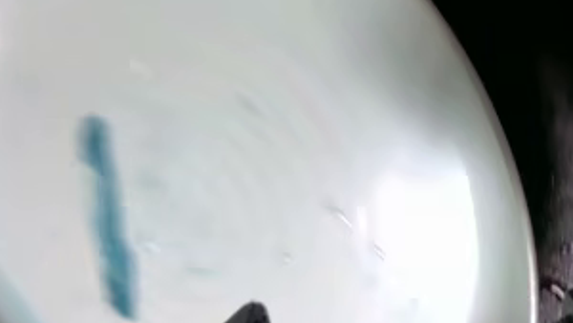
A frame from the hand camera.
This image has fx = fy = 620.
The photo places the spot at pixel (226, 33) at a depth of 142 mm.
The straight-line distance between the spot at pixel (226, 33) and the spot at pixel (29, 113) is 68 mm.
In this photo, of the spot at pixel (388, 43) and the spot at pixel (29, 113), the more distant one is the spot at pixel (29, 113).
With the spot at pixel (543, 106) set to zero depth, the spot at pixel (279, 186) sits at 33 mm.
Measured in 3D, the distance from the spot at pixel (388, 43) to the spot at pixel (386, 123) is 17 mm.
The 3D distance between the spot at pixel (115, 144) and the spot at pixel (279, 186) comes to 48 mm.
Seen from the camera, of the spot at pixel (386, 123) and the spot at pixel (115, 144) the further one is the spot at pixel (115, 144).
